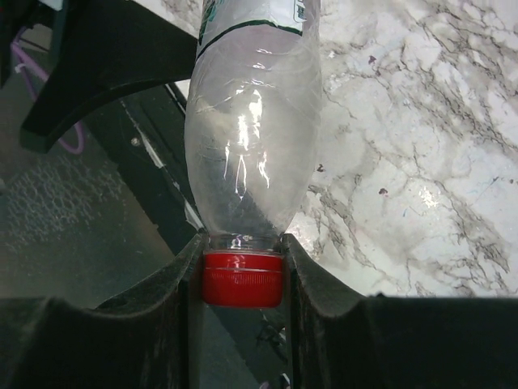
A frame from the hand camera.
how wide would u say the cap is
2.3 cm
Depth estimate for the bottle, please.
11.8 cm
